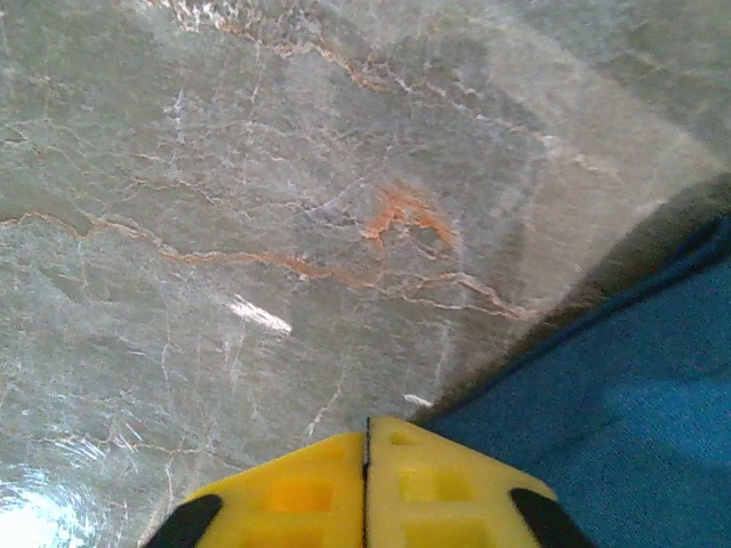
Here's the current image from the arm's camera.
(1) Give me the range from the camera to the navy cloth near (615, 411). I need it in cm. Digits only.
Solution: 9.2
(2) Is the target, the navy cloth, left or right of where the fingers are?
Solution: right
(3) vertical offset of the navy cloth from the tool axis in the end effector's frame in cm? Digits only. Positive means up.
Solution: 0.7
